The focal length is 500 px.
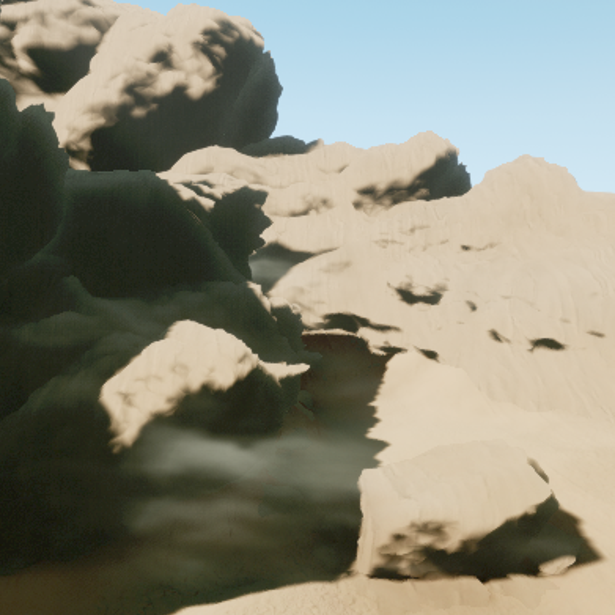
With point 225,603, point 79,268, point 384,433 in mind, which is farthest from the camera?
point 384,433

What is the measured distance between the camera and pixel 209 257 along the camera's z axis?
46740 mm

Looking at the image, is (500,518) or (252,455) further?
(252,455)

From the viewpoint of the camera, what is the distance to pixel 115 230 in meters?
39.5

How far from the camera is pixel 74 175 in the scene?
42.7 m

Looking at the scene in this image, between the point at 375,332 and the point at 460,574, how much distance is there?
40864 mm

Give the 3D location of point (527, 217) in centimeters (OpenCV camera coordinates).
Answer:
(2447, -950, 6056)

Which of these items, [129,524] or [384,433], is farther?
[384,433]

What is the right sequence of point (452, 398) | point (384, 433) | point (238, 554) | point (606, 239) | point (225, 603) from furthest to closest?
point (606, 239) > point (452, 398) > point (384, 433) > point (238, 554) > point (225, 603)

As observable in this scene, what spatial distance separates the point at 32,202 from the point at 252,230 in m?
29.2

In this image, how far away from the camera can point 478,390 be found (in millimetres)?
46444

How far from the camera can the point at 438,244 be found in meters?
66.7

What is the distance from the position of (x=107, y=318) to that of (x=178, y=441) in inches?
426

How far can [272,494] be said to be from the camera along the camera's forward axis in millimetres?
30378

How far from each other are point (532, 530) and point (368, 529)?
25.5 ft

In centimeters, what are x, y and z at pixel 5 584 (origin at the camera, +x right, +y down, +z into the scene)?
(-1381, 1258, 2047)

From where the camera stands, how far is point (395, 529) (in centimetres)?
2339

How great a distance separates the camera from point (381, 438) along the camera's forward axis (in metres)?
42.1

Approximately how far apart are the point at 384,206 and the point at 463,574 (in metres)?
65.7

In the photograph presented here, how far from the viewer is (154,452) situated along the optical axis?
23495 millimetres

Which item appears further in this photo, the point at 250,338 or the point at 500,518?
the point at 250,338

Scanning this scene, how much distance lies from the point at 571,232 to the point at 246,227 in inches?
1329

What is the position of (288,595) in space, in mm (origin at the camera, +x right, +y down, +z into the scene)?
(-901, 13639, 22047)
